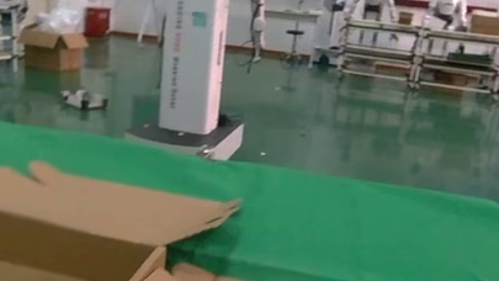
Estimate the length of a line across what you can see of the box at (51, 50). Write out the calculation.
Actual size ≈ 62.9 cm
Opposite edges: (24, 47), (81, 54)
Size in pixels = sqrt((81 - 24)^2 + (54 - 47)^2) = 57 px
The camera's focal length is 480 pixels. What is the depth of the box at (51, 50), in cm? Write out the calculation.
Distance = focal length * actual size / size in pixels = 480 * 62.9 / 57 = 529.7 cm
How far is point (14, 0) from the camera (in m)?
5.331
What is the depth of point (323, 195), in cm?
70.5
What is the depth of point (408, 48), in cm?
610.0
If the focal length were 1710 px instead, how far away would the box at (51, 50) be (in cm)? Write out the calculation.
Distance = focal length * actual size / size in pixels = 1710 * 62.9 / 57 = 1887.0 cm
